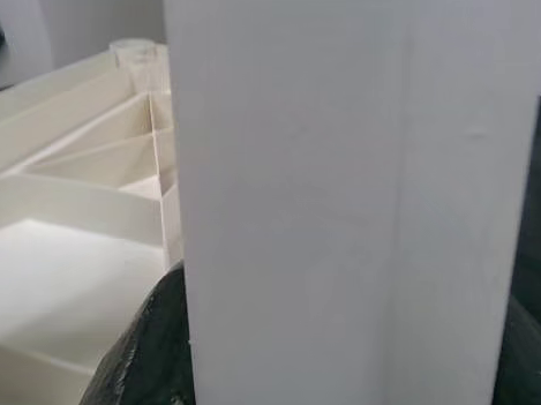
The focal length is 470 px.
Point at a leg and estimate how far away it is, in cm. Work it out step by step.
Location: (353, 233)
Endpoints: (183, 220), (519, 220)
Size in pixels = 519 - 183 = 336 px
Physical size ≈ 4.0 cm
Depth = focal length · physical size / size in pixels = 470 · 4.0 / 336 = 5.6 cm
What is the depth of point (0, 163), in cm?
37.4
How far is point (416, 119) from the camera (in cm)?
5.2
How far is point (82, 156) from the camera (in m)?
0.372
